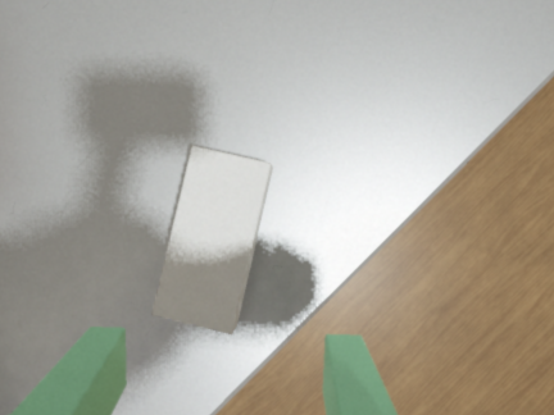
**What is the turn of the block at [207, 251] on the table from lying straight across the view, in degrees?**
77°.

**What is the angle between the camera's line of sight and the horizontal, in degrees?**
87°.

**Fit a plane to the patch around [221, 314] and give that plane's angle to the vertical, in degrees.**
90°.

